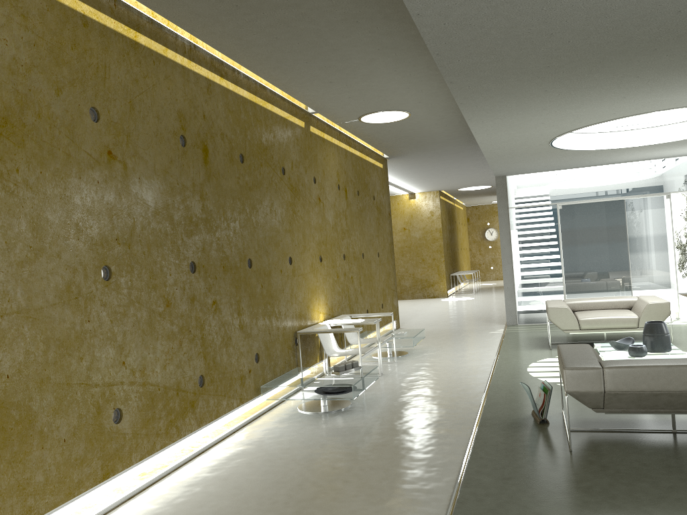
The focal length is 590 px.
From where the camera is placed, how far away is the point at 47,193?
3323mm

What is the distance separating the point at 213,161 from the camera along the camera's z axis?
202 inches

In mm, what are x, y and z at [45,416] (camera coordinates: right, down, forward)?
(-1601, 852, 3193)

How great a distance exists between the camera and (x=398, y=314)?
1155cm

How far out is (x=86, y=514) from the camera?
347 cm

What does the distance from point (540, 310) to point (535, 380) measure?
4631mm

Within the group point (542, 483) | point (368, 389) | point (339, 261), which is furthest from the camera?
point (339, 261)

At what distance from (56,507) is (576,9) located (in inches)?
155

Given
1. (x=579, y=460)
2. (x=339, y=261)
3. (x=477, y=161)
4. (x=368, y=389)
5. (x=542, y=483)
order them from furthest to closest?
1. (x=477, y=161)
2. (x=339, y=261)
3. (x=368, y=389)
4. (x=579, y=460)
5. (x=542, y=483)

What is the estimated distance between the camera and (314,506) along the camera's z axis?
11.4 feet

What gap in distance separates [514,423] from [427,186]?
1269 centimetres

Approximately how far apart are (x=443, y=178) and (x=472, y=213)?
10.7 m

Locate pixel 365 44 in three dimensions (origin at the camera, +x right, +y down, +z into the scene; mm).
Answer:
(193, -1883, 5260)

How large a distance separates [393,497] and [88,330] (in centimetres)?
206

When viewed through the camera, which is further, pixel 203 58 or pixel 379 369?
pixel 379 369

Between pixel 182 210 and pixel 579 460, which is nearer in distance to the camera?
pixel 579 460

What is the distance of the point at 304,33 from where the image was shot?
490cm

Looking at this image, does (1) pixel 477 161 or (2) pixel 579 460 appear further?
(1) pixel 477 161

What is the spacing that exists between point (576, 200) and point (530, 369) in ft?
15.2

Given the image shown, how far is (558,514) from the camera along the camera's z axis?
3119 millimetres

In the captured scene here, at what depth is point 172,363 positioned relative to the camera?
4329 millimetres

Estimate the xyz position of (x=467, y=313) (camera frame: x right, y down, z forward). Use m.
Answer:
(2.76, 1.25, 13.28)

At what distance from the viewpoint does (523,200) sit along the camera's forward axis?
1065 centimetres
